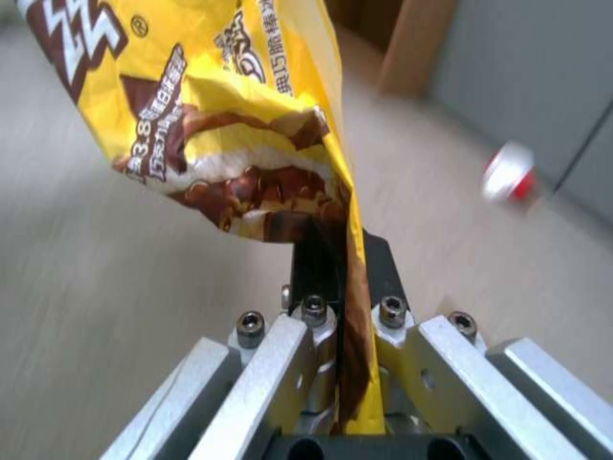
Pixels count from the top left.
(1) what is distance between pixel (522, 32) and pixel (403, 37)
In millimeters, please. Just the number.
Solution: 357
(2) Where along the depth axis is pixel (396, 199), counting from the camera? In millimeters, please. Just the number.
Solution: 552
(3) Camera distance of pixel (453, 126)? In millimeters, please. Just the number.
Solution: 1121
